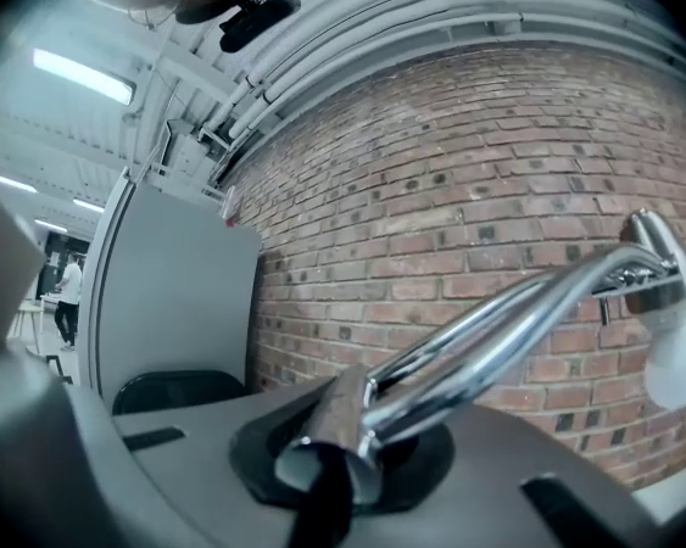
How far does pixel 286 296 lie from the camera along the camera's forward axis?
2.128ft

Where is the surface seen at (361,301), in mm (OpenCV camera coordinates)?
(48, 72, 480)

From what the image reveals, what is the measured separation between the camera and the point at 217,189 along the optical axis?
1753 millimetres

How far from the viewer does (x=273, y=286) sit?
70.7 cm

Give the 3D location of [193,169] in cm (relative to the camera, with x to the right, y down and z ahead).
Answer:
(-158.5, -113.9, 151.7)

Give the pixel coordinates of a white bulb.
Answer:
[671, 358]

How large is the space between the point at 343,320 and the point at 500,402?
1.366 feet

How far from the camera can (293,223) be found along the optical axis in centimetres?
73.3

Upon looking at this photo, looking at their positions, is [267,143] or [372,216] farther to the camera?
[267,143]

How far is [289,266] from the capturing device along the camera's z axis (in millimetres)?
681

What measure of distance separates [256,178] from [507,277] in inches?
55.08

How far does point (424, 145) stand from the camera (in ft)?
1.579

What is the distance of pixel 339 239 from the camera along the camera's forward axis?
1.881ft

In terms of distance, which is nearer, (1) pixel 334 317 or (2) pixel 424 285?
(2) pixel 424 285

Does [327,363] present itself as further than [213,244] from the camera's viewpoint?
No

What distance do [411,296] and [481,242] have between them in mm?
200

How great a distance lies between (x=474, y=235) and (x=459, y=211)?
0.235 ft

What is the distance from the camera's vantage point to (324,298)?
54.9 cm
